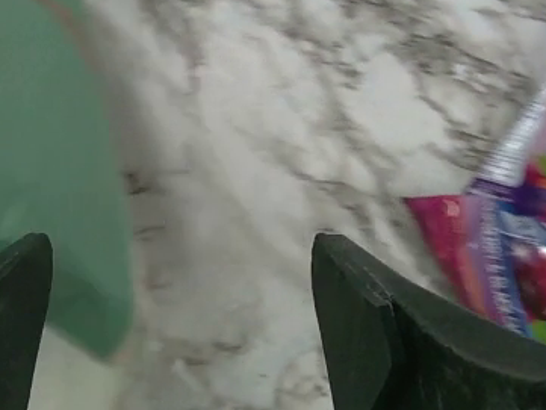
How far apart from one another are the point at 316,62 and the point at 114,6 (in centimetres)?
12.7

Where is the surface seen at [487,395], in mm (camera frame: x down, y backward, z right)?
(19, -64, 21)

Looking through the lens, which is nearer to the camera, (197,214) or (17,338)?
(17,338)

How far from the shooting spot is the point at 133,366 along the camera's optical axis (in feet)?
1.083

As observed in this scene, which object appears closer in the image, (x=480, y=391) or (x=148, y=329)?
(x=480, y=391)

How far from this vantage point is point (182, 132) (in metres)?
0.338

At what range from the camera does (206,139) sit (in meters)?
0.337

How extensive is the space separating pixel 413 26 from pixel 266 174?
0.381 ft

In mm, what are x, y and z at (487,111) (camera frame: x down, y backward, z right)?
(-51, -330, 114)

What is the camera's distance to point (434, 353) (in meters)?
0.079

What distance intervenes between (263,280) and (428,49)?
156mm

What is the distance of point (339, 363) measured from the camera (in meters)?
0.126

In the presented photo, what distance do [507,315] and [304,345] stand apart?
103mm

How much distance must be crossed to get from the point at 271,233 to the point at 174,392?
0.334 ft

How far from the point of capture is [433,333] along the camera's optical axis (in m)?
0.087

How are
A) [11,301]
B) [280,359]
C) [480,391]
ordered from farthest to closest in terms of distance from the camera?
[280,359]
[11,301]
[480,391]

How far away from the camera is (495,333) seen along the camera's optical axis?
0.088 meters

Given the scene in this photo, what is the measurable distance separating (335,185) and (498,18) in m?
0.128

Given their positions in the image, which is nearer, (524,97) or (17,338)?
(17,338)

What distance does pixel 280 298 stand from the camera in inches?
12.94

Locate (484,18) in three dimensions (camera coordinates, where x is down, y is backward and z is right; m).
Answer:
(-0.102, -0.334, 0.115)

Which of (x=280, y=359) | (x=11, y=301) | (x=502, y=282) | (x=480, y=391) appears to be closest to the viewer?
(x=480, y=391)

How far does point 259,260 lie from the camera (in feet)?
1.085
